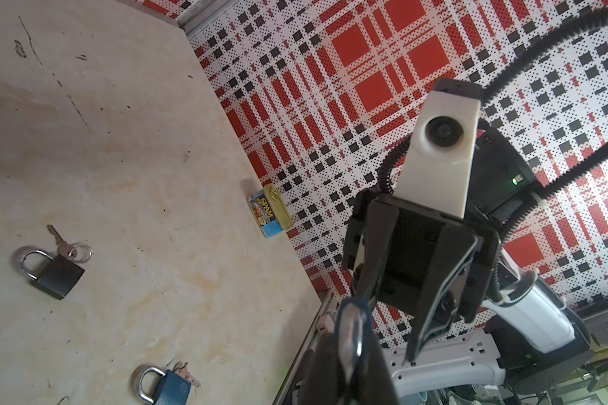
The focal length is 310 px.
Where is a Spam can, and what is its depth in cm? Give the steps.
Position in the image: (266, 202)
Endpoints: (260, 190), (279, 232)
Apparent size = sqrt((279 - 260)**2 + (232 - 190)**2) = 46 px
Real size ~ 9.3 cm
Depth = focal length * real size / apparent size = 310 * 9.3 / 46 = 62.7 cm
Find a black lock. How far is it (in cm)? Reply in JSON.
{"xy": [61, 274], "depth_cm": 29.8}
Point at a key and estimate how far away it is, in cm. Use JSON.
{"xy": [179, 368], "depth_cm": 36.7}
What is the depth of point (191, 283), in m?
0.439
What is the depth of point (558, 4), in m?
0.631
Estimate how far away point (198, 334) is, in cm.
41.6
